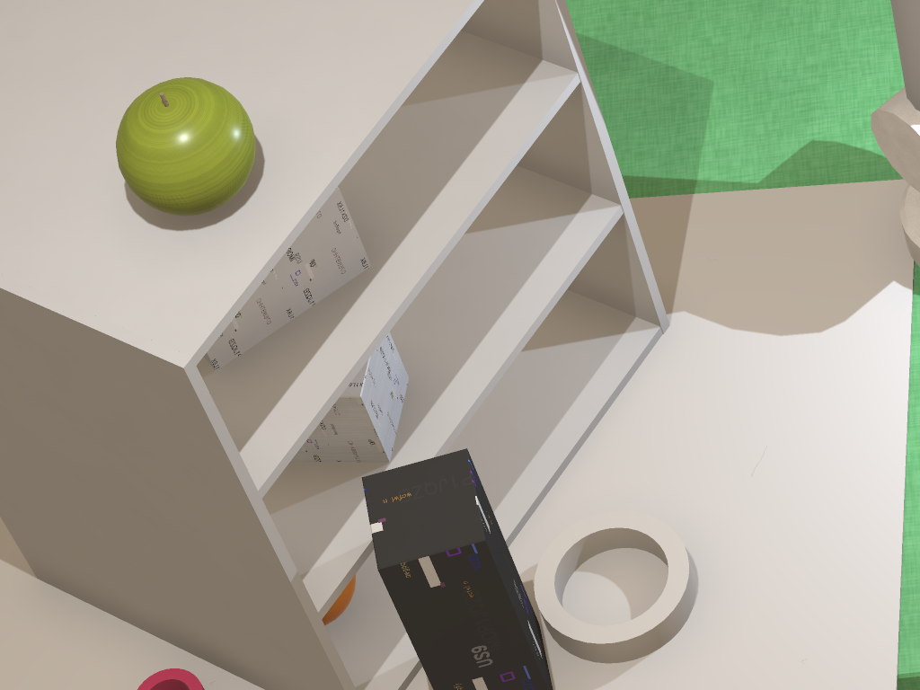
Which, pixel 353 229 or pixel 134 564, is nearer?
pixel 353 229

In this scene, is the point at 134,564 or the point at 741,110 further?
the point at 741,110

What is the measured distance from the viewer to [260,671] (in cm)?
242.3

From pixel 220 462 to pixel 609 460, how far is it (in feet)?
1.33

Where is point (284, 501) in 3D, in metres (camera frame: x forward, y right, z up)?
(2.356, -0.112, -0.100)

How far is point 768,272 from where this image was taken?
8.391 ft

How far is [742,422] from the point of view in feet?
8.15

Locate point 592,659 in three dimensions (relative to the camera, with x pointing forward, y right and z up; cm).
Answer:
(239.6, 8.6, -20.4)

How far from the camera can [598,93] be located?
2.70m

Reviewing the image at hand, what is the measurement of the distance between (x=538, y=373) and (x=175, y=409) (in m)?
0.46

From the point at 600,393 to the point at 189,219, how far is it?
0.46 meters

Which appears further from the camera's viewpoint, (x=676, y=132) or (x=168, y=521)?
(x=676, y=132)

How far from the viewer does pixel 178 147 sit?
82.64 inches

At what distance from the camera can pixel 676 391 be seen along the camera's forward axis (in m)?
2.52

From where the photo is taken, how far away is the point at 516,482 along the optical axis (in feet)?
8.17

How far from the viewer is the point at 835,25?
2.68 meters

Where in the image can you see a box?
(454, 577)

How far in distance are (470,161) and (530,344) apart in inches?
10.88
